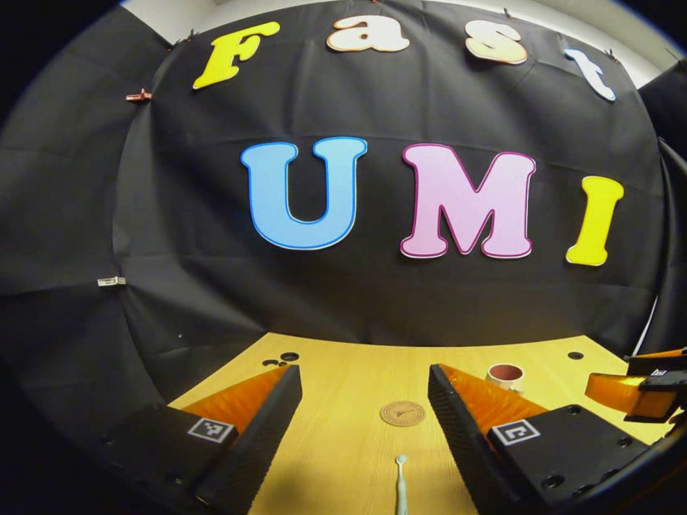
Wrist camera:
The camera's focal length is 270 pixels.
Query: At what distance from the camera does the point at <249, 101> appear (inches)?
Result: 24.0
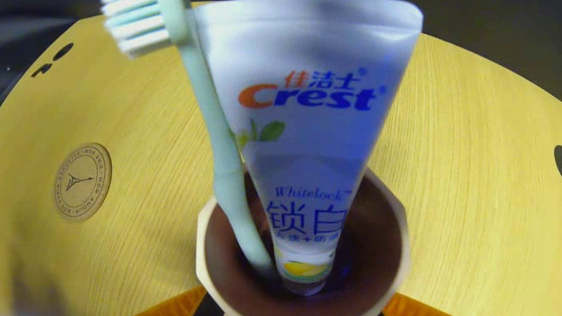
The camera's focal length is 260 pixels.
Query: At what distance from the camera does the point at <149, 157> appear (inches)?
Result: 8.6
